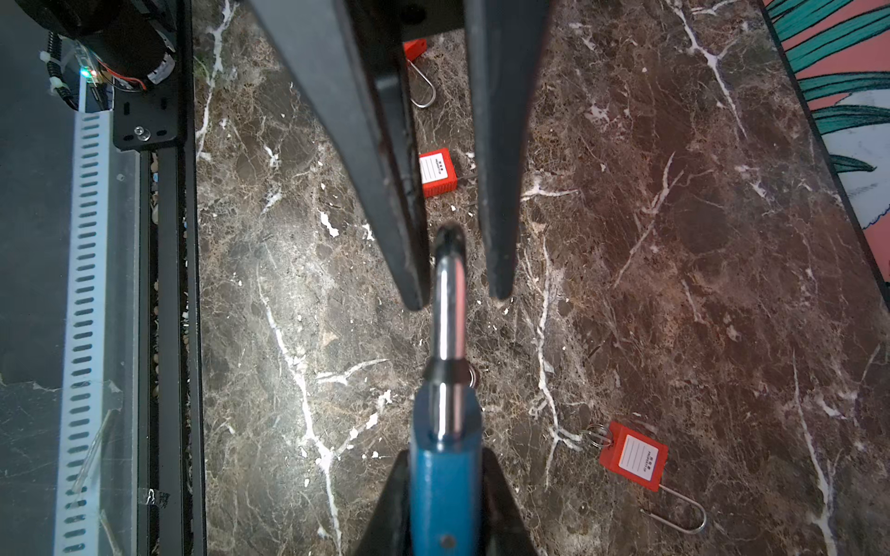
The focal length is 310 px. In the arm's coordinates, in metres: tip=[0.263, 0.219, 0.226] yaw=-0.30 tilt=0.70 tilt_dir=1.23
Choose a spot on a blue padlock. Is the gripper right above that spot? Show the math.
Blue padlock: at (445, 485)
Going straight down, the gripper lands at: (437, 465)
Offset right in the picture ≈ 0.000 m
Offset up in the picture ≈ 0.007 m (measured parallel to the ground, though from here the point appears below the landing spot)
Picture right, in the arm's axes = (cos(yaw), sin(yaw)) = (cos(-0.30), sin(-0.30)) = (0.955, -0.296)
Picture up, in the arm's axes = (-sin(yaw), cos(yaw)) = (0.296, 0.955)
Move = offset right × picture right + offset up × picture up = 0.000 × (0.955, -0.296) + 0.007 × (0.296, 0.955) = (0.002, 0.007) m
Goal = tip + move = (0.263, 0.219) + (0.002, 0.007) = (0.265, 0.226) m
Distance to move = √(0.002² + 0.007²) = 0.007 m
Lined up (within 0.02 m)? 0.007 < 0.02, so yes
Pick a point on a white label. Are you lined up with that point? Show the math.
White label: at (636, 454)
Going straight down, the gripper lands at: (437, 465)
Offset right in the picture ≈ 0.185 m
Offset up in the picture ≈ -0.045 m (measured parallel to the ground, though from here the point appears above the landing spot)
Picture right, in the arm's axes = (cos(yaw), sin(yaw)) = (cos(-0.30), sin(-0.30)) = (0.955, -0.296)
Picture up, in the arm's axes = (-sin(yaw), cos(yaw)) = (0.296, 0.955)
Move = offset right × picture right + offset up × picture up = 0.185 × (0.955, -0.296) + (-0.045) × (0.296, 0.955) = (0.163, -0.098) m
Goal = tip + move = (0.263, 0.219) + (0.163, -0.098) = (0.426, 0.121) m
Distance to move = √(0.163² + (-0.098)²) = 0.190 m
Lined up (within 0.02 m)? 0.190 ≥ 0.02, so no
